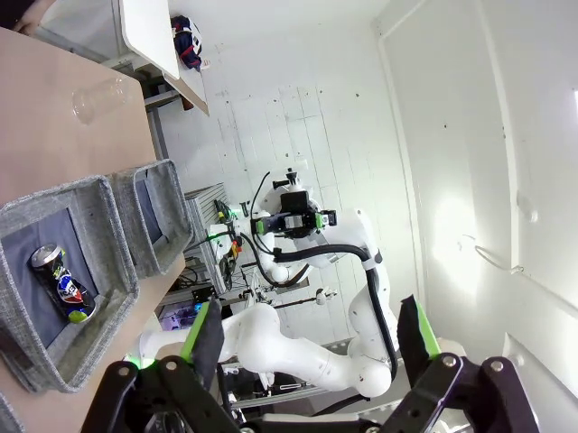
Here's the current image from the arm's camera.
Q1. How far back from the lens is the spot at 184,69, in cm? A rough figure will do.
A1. about 211cm

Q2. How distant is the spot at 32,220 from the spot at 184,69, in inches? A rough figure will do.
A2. about 83in

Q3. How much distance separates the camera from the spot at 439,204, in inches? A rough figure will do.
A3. about 119in

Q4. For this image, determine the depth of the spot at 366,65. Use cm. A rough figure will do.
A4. about 333cm

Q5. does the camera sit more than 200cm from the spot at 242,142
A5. yes

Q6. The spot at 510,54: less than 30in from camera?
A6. no

